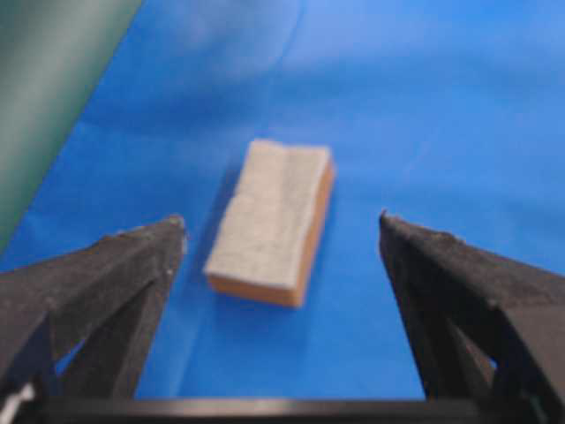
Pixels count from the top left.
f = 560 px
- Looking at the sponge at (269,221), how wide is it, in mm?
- 65 mm
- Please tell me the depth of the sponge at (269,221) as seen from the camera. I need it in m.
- 0.355 m
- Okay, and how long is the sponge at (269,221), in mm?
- 110 mm
